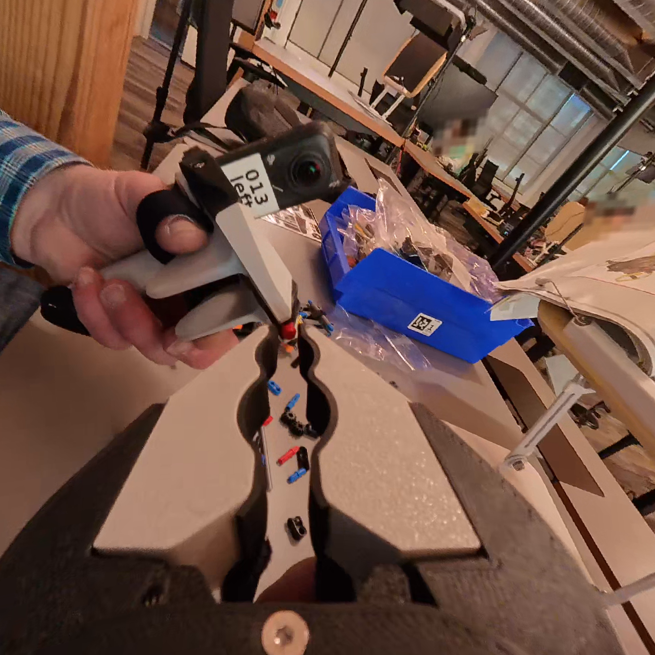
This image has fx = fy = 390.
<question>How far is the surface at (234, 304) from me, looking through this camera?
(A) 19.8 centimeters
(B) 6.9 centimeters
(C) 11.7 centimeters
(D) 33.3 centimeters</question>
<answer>(A) 19.8 centimeters</answer>
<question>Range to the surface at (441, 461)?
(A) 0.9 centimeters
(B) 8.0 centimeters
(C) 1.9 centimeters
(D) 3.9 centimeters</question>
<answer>(B) 8.0 centimeters</answer>
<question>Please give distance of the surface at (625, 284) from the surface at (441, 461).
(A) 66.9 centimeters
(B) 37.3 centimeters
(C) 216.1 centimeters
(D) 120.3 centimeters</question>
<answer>(B) 37.3 centimeters</answer>
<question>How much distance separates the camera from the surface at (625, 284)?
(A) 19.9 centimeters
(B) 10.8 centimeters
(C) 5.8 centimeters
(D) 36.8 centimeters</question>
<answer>(D) 36.8 centimeters</answer>
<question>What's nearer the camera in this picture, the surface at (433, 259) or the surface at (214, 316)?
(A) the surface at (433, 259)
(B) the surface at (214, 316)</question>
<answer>(B) the surface at (214, 316)</answer>
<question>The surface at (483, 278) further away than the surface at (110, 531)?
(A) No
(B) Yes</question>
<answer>(B) Yes</answer>
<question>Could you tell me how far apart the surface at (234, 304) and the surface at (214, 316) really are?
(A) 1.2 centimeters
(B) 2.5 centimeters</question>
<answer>(A) 1.2 centimeters</answer>
